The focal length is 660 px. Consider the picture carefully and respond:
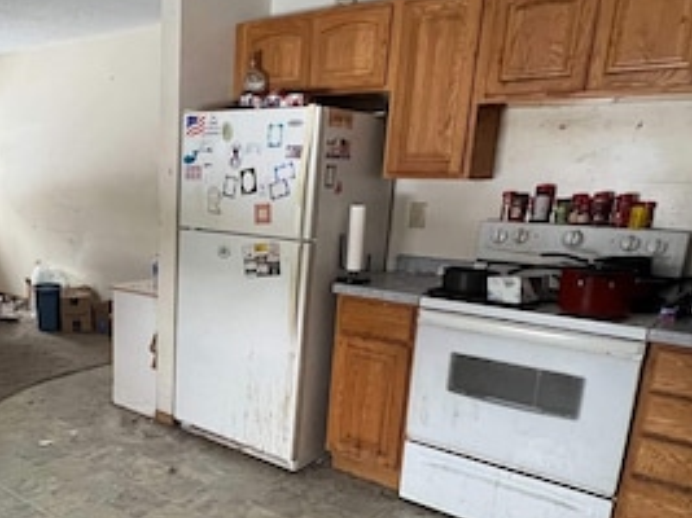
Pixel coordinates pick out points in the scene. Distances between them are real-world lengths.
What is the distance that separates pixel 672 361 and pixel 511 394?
0.52m

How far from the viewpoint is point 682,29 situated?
9.05 feet

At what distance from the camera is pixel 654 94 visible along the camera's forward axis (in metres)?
2.84

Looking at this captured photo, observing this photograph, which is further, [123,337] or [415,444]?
[123,337]

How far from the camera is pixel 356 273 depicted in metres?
3.25

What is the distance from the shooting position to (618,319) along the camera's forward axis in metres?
2.66

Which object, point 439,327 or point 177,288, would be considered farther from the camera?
point 177,288

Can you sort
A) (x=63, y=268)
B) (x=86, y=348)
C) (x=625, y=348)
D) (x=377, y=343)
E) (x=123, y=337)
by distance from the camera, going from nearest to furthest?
(x=625, y=348) → (x=377, y=343) → (x=123, y=337) → (x=86, y=348) → (x=63, y=268)

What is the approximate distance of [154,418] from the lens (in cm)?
360

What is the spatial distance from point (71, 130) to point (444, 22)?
3.79 metres

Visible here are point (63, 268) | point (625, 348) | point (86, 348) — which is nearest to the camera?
point (625, 348)

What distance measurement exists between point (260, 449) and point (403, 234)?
1.29 m

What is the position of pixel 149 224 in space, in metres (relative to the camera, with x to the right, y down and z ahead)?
(-1.66, -0.30, 5.34)

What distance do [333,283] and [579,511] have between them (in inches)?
52.4

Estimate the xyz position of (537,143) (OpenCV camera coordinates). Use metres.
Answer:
(0.75, -0.47, 3.26)

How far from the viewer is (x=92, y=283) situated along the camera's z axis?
5.73 m

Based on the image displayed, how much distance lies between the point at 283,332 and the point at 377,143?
3.31 feet

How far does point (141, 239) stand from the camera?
5.39 m

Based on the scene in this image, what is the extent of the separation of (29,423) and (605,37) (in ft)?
10.3

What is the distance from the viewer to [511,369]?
2.78 metres

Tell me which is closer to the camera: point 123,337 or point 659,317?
point 659,317

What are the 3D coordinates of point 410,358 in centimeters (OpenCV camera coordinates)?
(24, 44, 301)

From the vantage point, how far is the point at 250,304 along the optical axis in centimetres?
319
